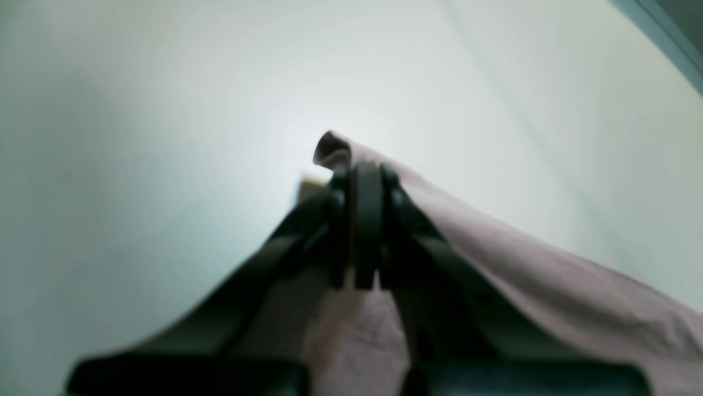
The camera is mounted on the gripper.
### Can you tell how far the white table at (137, 165) is from the camera?
17.0 centimeters.

### What's the range from the camera to the t-shirt at (550, 287)?
21.7 centimeters.

### How much distance separates the camera from the point at (684, 77)?
35.9 centimeters.

### What's the depth of the point at (411, 34) in this frame?
25.3 centimeters.

### Depth estimate for the point at (105, 101), please.
17.4 centimeters.

### How far is the point at (30, 262) away from the t-shirt at (550, 287)?
31.3 centimeters.

### The point at (681, 128) is how far from the camera?
32.9 centimeters.

### How distant is the point at (411, 34) from the white table at (137, 165)?
22.6 centimeters.

